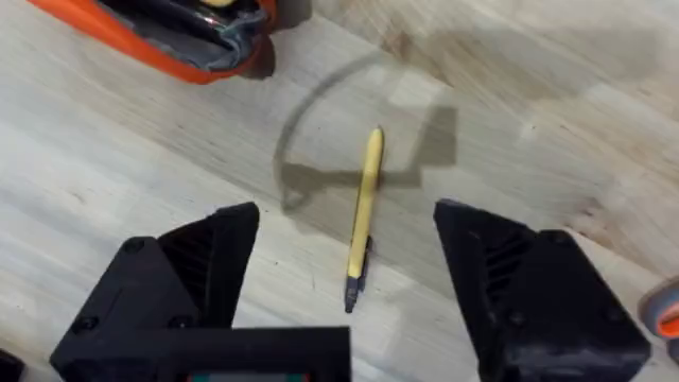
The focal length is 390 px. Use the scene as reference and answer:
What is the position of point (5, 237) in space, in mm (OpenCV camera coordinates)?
(-294, 45, 337)

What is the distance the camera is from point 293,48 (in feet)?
0.858

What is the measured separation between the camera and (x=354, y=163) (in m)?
0.279

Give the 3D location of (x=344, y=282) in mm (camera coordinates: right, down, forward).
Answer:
(0, 77, 308)

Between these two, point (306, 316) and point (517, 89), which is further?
point (306, 316)

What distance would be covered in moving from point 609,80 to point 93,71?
1.156ft

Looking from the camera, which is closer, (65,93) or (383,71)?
(383,71)

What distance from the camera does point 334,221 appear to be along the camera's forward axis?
0.293 m

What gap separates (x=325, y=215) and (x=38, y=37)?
24.6cm

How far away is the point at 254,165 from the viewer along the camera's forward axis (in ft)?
0.948

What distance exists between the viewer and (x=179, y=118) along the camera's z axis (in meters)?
0.286

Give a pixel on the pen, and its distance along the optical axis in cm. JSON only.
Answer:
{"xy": [364, 216], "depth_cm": 28.1}

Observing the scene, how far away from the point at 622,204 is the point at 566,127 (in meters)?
0.067

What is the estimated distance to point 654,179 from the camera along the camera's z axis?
25.6 cm

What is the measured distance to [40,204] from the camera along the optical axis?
1.059 feet

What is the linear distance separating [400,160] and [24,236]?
1.072ft

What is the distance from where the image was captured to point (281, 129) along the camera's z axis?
0.278m

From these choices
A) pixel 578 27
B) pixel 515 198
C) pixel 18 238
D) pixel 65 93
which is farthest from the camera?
pixel 18 238
